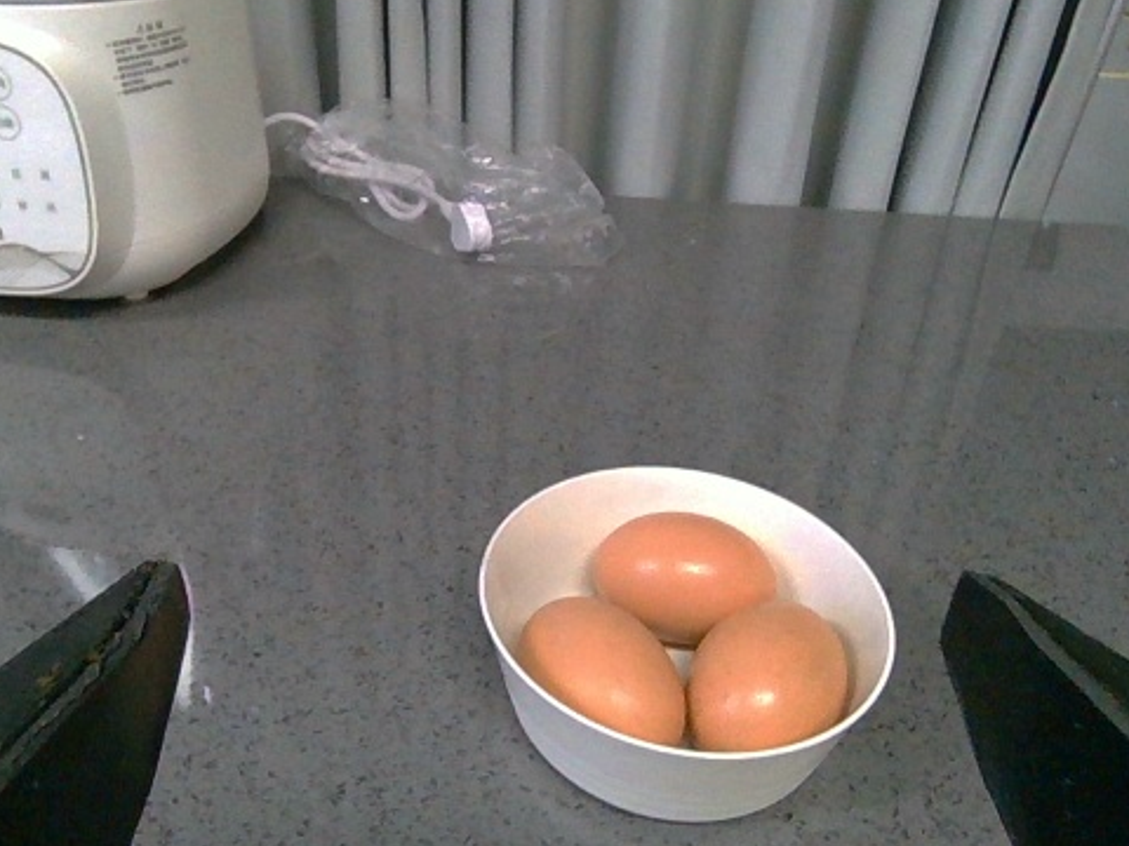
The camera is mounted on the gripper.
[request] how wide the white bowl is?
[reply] 11.3 cm
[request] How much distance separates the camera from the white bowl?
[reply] 30.4 cm
